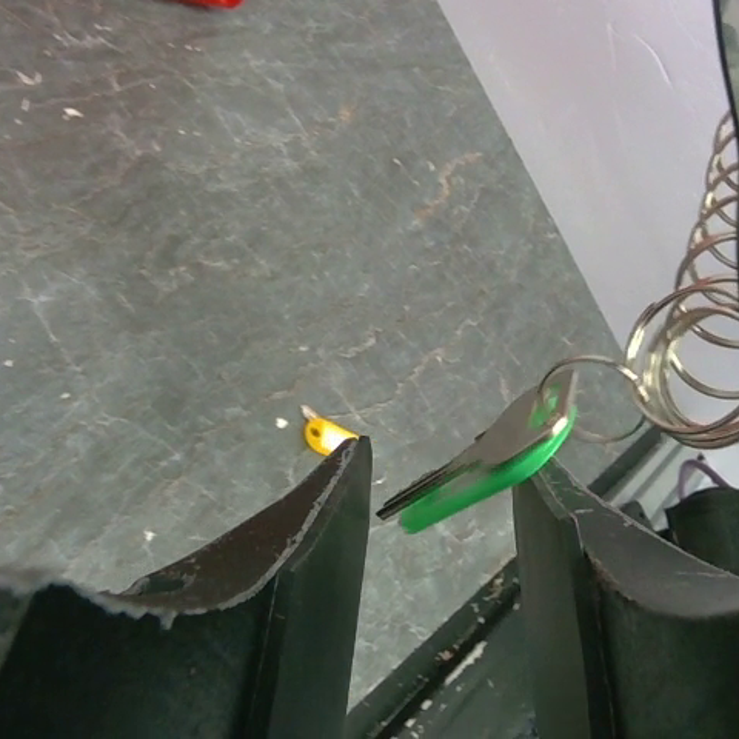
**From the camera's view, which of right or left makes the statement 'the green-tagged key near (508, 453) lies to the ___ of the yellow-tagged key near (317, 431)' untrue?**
Left

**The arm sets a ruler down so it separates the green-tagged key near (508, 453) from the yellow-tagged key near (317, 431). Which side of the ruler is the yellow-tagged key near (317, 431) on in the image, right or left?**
Left

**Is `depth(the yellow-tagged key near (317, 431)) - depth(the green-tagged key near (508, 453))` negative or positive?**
Positive

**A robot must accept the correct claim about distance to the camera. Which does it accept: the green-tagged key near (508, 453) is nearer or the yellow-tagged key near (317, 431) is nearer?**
The green-tagged key is nearer

